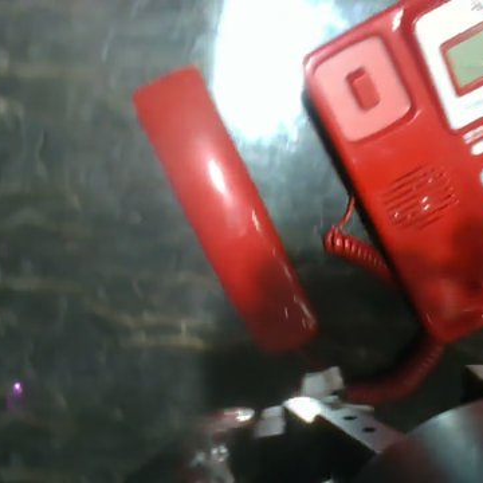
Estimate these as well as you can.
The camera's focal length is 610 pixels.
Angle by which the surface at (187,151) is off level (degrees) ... 8°
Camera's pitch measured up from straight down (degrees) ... 9°
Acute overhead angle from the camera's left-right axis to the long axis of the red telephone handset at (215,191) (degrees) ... 64°
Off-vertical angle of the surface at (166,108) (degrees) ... 79°
